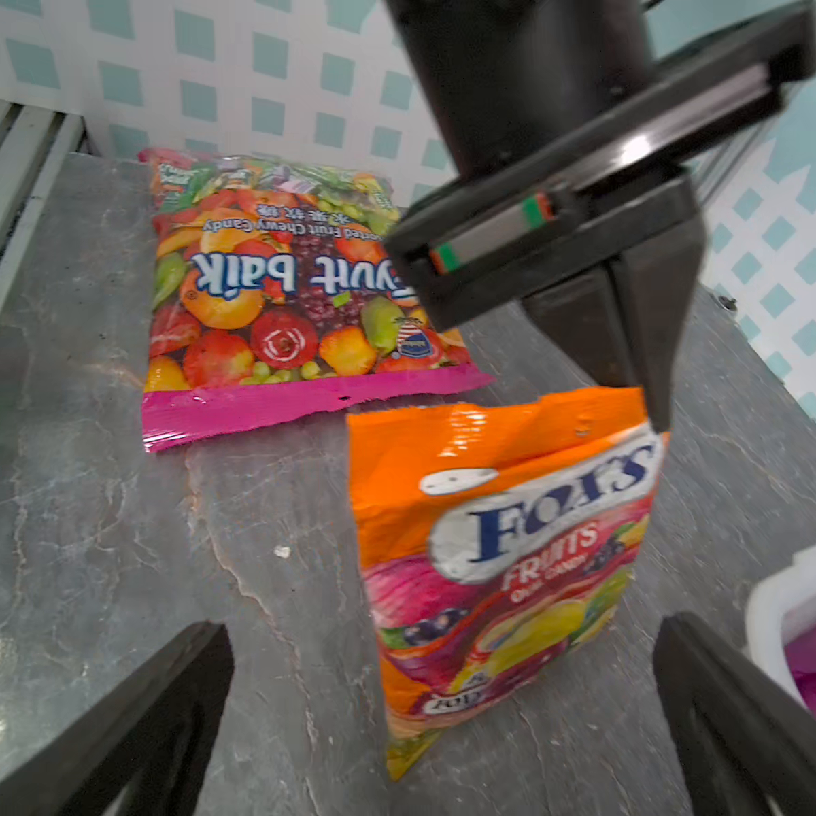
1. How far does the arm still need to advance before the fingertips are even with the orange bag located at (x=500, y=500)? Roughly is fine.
5 centimetres
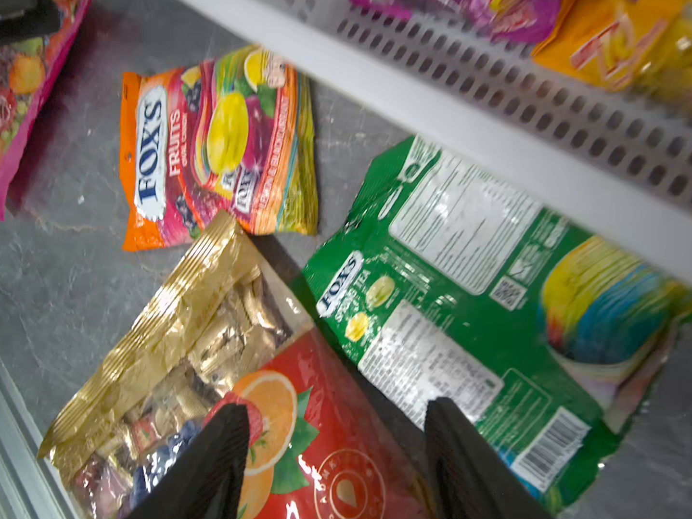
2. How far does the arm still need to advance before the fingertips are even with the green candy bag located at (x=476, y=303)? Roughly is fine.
7 centimetres
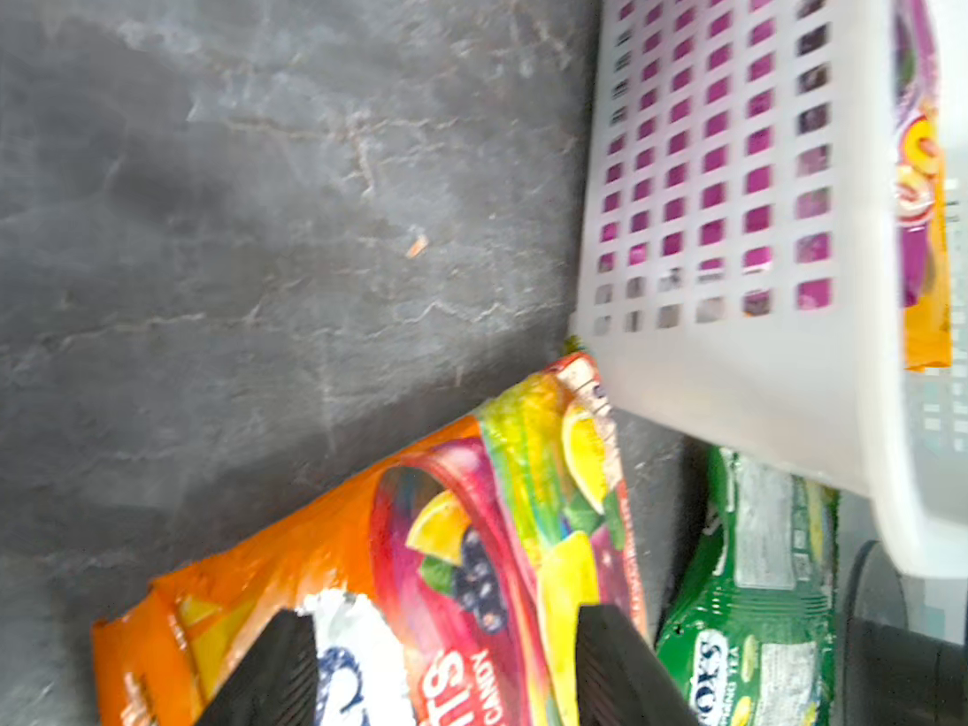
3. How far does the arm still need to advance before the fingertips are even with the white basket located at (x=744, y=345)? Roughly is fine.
7 centimetres
